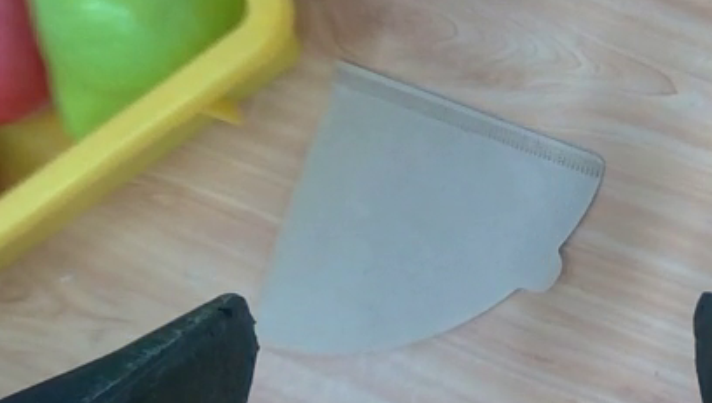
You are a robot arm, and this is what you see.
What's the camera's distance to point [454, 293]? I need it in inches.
11.5 inches
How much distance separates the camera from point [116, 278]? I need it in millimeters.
333 millimeters
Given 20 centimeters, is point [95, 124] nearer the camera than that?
nope
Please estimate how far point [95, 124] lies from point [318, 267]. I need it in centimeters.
9.8 centimeters
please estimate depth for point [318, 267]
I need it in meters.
0.308 meters
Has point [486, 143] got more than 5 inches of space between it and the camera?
yep
